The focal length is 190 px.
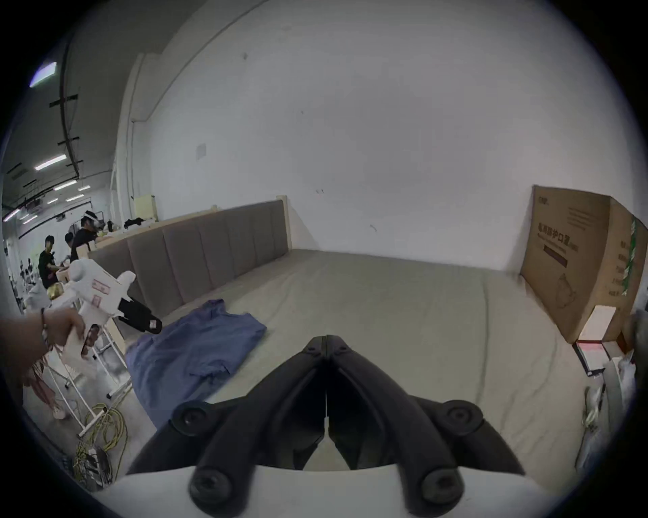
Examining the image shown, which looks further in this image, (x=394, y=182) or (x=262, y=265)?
(x=262, y=265)

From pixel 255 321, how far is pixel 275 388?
1.830 feet

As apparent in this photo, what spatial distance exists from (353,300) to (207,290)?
65.5 cm

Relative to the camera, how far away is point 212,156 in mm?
1482

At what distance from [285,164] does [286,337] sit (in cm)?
109.9

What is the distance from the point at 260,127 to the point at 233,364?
147.7 cm

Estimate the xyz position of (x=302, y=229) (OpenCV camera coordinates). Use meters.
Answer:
(-0.146, -0.201, 1.287)

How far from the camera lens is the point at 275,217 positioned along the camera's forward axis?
115.9cm

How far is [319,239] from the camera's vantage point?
1253mm

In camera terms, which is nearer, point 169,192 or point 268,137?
point 268,137

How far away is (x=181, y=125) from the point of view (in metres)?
1.60

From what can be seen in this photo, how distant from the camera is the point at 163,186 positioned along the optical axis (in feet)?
7.44

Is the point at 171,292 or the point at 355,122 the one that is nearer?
the point at 171,292

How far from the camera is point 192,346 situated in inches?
17.25

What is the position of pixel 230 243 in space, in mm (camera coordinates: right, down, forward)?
(-465, -76, 878)

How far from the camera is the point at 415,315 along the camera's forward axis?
21.67 inches

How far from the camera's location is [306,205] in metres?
1.21

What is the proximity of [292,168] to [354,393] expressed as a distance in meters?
1.30

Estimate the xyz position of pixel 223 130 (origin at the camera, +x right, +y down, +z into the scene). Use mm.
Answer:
(-913, -1167, 1325)

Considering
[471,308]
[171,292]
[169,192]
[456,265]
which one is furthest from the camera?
[169,192]

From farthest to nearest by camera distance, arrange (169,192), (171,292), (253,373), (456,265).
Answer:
(169,192) → (456,265) → (171,292) → (253,373)

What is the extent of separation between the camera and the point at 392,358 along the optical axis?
0.41 meters

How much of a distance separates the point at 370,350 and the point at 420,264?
2.127 ft
